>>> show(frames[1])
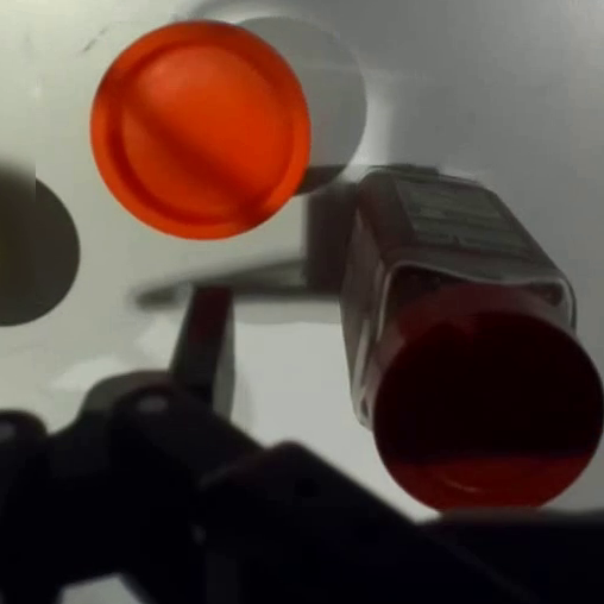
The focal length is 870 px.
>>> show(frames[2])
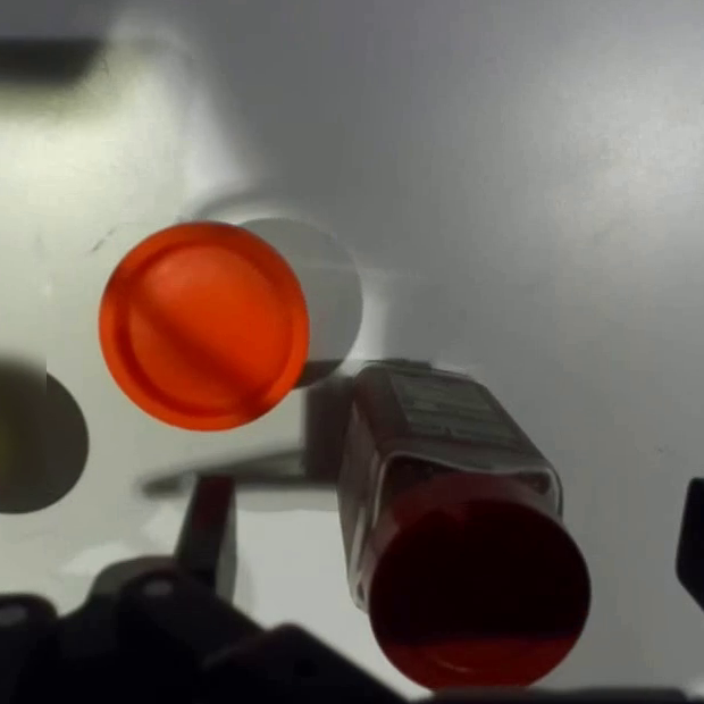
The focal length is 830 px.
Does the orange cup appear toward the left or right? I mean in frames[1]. Left
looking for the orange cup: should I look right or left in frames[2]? Left
